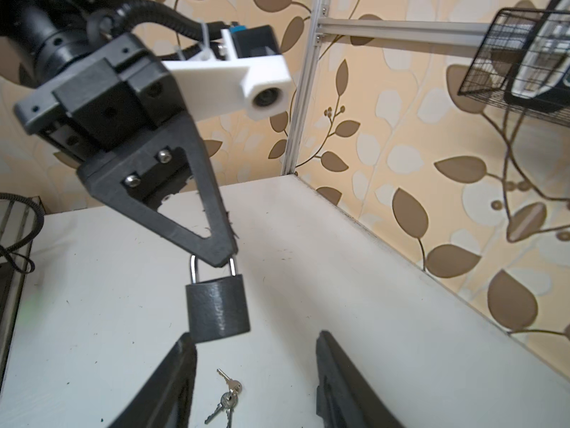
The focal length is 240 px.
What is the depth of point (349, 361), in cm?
8.0
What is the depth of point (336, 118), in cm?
70.7
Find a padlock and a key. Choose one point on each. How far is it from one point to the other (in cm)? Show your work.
Padlock: pixel (216, 297), depth ≈ 12.5 cm
Key: pixel (235, 387), depth ≈ 30.6 cm
Difference in the image plane ≈ 17.0 cm
Depth difference = 30.6 − 12.5 = 18.1 cm
Distance = √(difference in the image plane² + depth difference²) = √(17.0² + 18.1²) = 24.8 cm
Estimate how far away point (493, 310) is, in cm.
46.8
